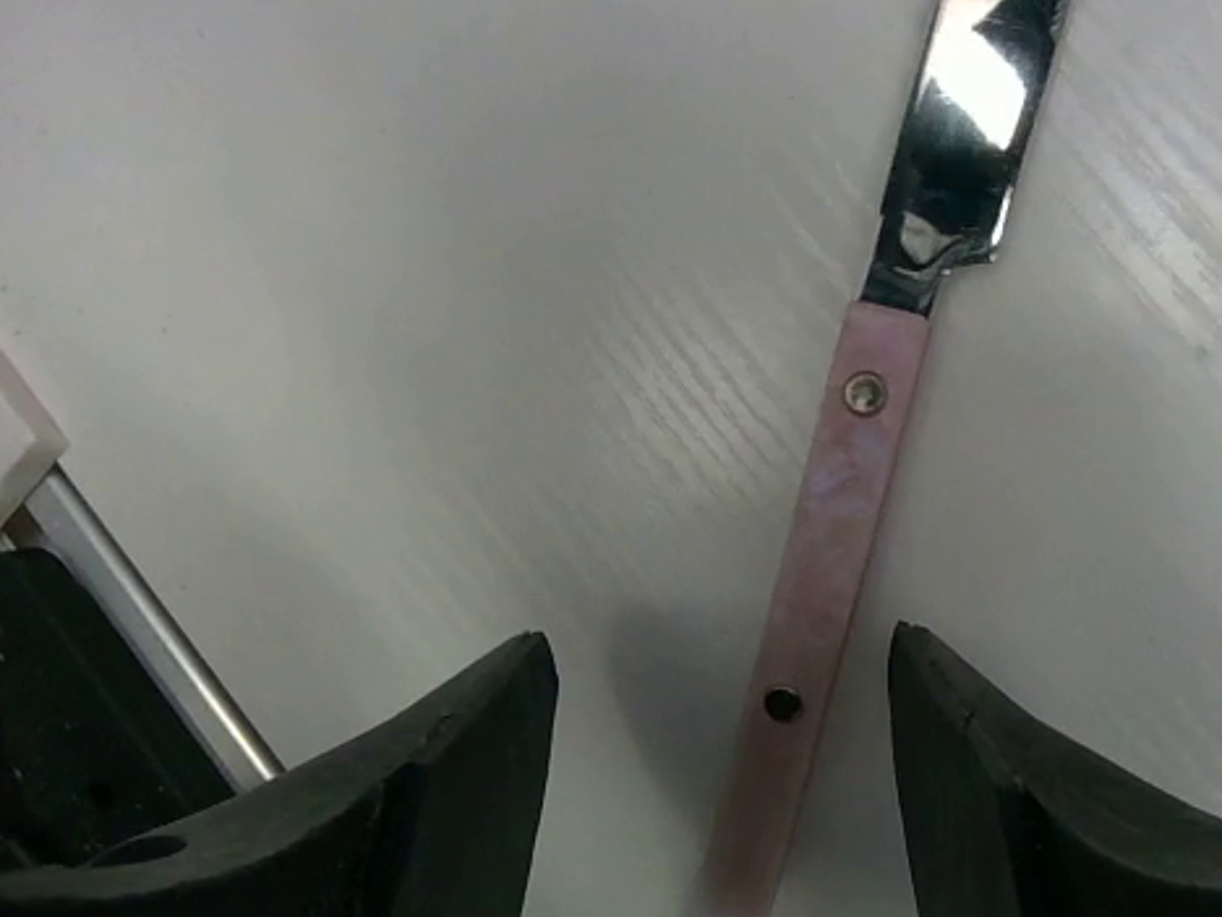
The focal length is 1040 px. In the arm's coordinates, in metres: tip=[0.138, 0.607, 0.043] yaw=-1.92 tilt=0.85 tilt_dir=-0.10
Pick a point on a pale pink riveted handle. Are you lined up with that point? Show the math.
Pale pink riveted handle: pixel (831, 500)
Going straight down, the gripper lands at: (738, 642)
Offset right in the picture ≈ 0.015 m
Offset up in the picture ≈ 0.023 m
Picture right, in the arm's axes = (cos(yaw), sin(yaw)) = (cos(-1.92), sin(-1.92)) = (-0.342, -0.940)
Picture up, in the arm's axes = (-sin(yaw), cos(yaw)) = (0.940, -0.342)
Move = offset right × picture right + offset up × picture up = 0.015 × (-0.342, -0.940) + 0.023 × (0.940, -0.342) = (0.016, -0.022) m
Goal = tip + move = (0.138, 0.607) + (0.016, -0.022) = (0.154, 0.585) m
Length of the move = √(0.016² + (-0.022)²) = 0.027 m
Lined up (within 0.02 m)? 0.027 ≥ 0.02, so no
